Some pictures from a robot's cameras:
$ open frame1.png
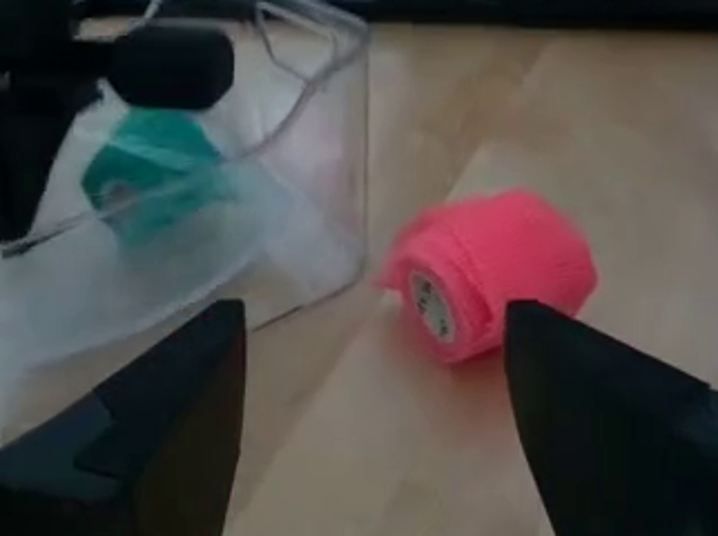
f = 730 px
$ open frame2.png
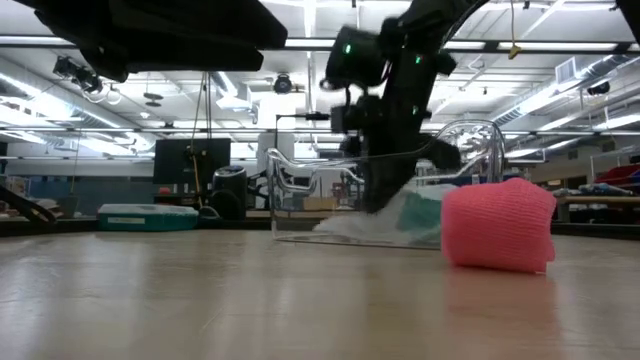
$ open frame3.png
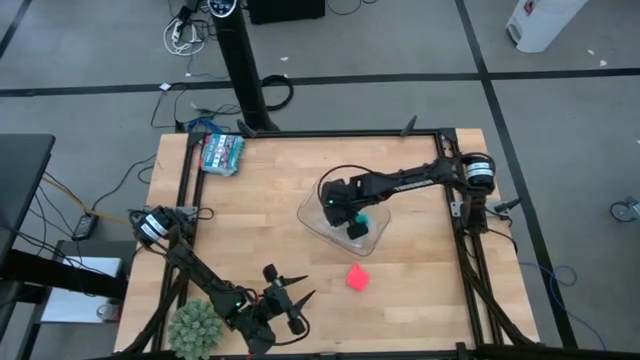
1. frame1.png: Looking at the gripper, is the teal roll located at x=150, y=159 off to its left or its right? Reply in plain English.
For alignment with the teal roll located at x=150, y=159, the direction of travel is left.
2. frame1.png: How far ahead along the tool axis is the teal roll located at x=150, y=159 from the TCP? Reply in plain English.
The along-axis distance from the fingertips to the teal roll located at x=150, y=159 works out to 22.0 centimeters.
